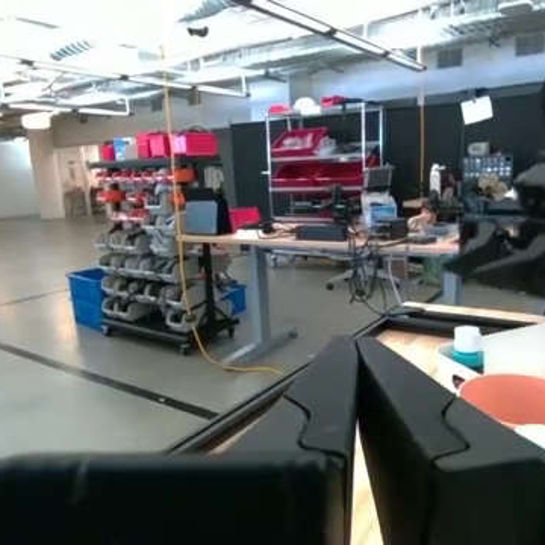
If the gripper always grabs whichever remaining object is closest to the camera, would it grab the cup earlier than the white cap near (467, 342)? yes
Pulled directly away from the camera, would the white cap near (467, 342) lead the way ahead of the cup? yes
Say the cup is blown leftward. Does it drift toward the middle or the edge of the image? the middle
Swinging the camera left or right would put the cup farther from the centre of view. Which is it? left
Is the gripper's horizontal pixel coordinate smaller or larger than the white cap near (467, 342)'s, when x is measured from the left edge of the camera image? smaller
